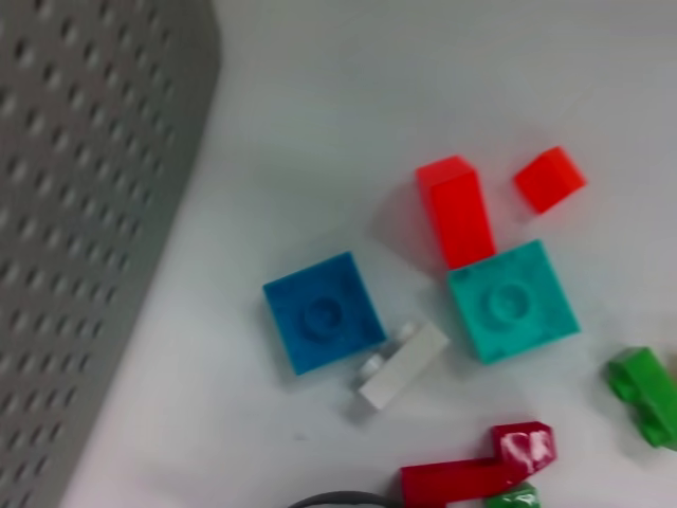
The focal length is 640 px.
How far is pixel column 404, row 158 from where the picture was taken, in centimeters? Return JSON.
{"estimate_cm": 23.4}
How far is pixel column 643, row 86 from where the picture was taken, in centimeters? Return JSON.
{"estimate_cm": 23.1}
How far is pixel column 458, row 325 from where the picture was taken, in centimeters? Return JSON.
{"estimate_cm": 22.2}
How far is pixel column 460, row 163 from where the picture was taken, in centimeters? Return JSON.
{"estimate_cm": 21.5}
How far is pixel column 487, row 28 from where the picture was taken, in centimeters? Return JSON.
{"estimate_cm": 23.9}
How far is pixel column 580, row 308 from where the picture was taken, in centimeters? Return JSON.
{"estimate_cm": 22.0}
